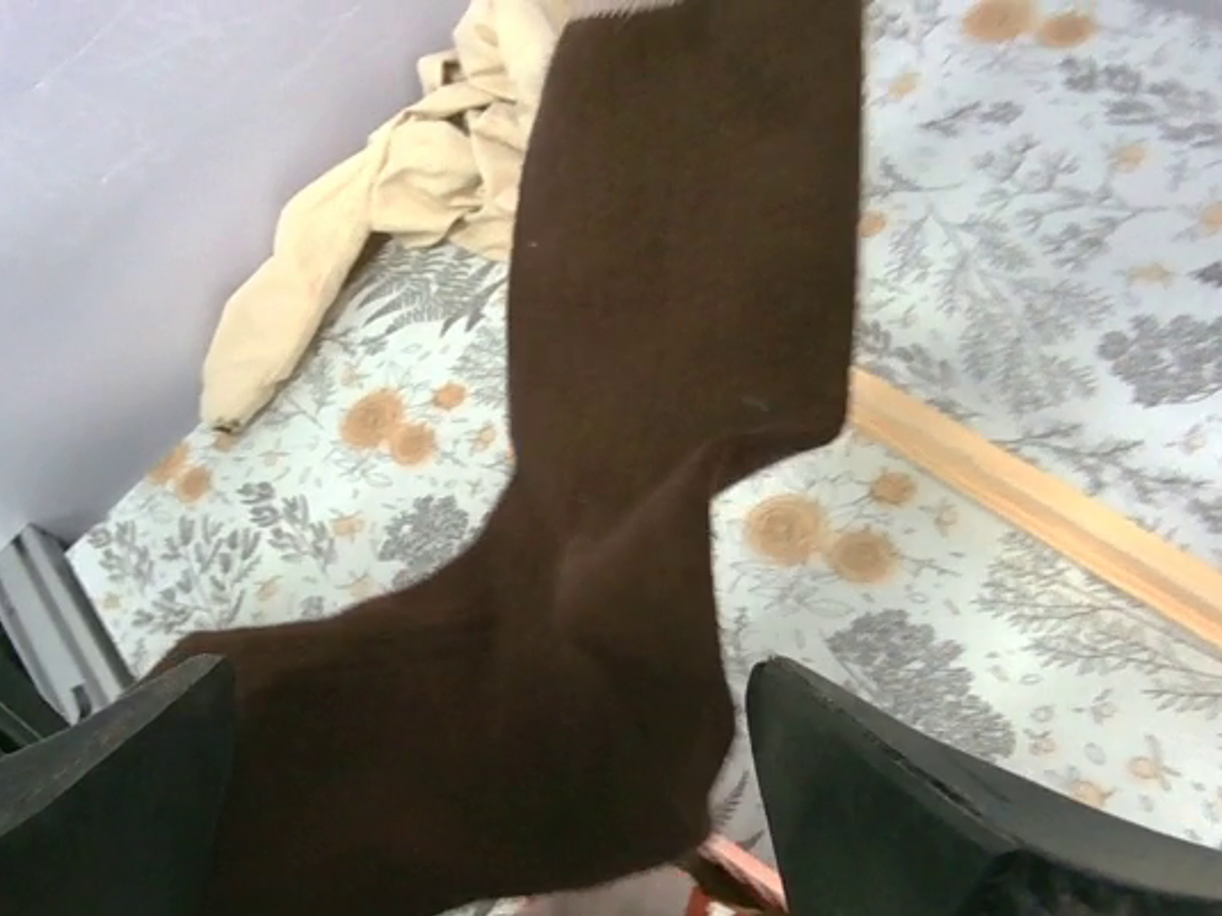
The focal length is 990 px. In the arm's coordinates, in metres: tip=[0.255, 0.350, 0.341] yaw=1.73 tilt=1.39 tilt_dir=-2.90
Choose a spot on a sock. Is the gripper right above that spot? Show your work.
Sock: pixel (592, 595)
Where the gripper would land: (508, 695)
Error right in the picture: about 0.016 m
Error up in the picture: about 0.014 m
Picture right, in the arm's axes = (cos(yaw), sin(yaw)) = (cos(1.73), sin(1.73)) = (-0.159, 0.987)
Picture up, in the arm's axes = (-sin(yaw), cos(yaw)) = (-0.987, -0.159)
Move = error right * picture right + error up * picture up = 0.016 * (-0.159, 0.987) + 0.014 * (-0.987, -0.159) = (-0.016, 0.014) m
New position = tip + move = (0.255, 0.350) + (-0.016, 0.014) = (0.239, 0.364) m
Distance to move = sqrt((-0.016)^2 + 0.014^2) = 0.021 m
Lined up (within 0.02 m)? 0.021 >= 0.02, so no
